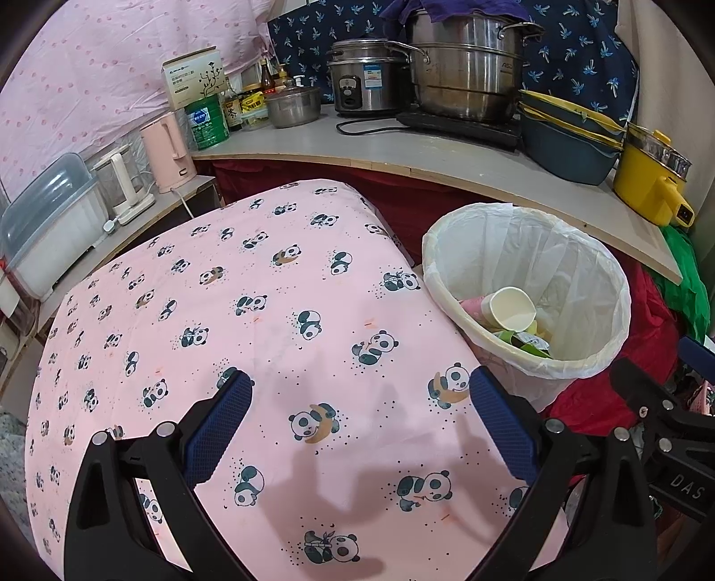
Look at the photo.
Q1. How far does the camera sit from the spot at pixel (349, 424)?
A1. 176 mm.

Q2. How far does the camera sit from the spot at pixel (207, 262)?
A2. 330 mm.

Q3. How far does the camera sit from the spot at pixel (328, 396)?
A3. 192 mm.

